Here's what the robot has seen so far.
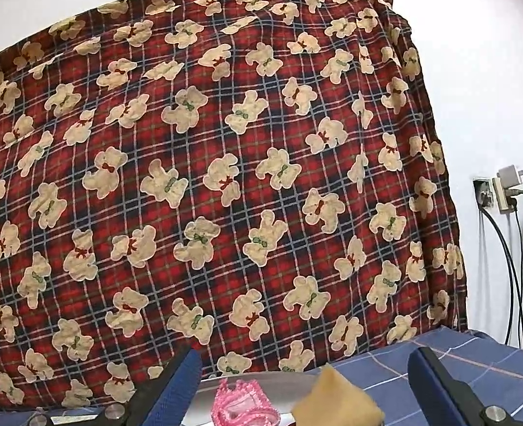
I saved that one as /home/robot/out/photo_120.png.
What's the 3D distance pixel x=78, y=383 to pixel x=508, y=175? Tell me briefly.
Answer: Best guess: 40 inches.
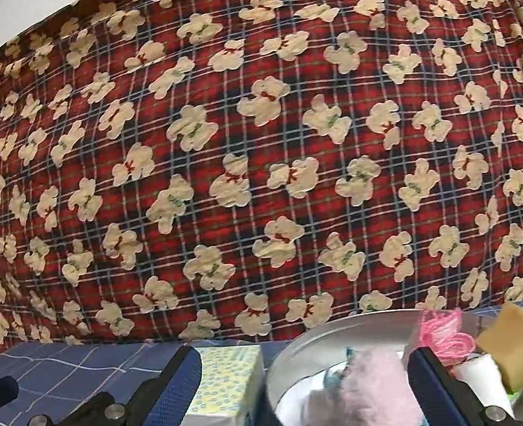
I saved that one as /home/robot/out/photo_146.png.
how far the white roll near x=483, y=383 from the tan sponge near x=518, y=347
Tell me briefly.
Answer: About 2 inches.
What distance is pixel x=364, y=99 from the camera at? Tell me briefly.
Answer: Depth: 17 inches.
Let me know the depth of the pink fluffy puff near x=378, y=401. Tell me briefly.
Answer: 5 inches from the camera.
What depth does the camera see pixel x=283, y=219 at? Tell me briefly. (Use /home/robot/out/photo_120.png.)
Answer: 19 inches from the camera.
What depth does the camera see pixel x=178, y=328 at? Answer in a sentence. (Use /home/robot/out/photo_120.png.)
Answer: It's 16 inches away.
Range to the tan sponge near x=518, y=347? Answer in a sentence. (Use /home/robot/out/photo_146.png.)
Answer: It's about 6 inches away.
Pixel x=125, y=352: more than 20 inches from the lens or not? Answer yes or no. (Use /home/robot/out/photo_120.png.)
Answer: no
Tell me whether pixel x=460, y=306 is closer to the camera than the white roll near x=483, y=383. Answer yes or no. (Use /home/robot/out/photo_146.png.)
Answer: no
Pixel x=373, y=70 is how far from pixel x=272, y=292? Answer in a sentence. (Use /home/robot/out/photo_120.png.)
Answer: I get 20 inches.
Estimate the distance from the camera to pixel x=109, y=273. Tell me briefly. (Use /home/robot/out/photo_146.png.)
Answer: Approximately 17 inches.
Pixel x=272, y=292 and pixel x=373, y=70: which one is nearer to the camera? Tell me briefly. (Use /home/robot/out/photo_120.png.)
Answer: Closer: pixel x=272, y=292
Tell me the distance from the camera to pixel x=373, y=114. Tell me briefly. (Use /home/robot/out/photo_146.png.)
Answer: 17 inches.
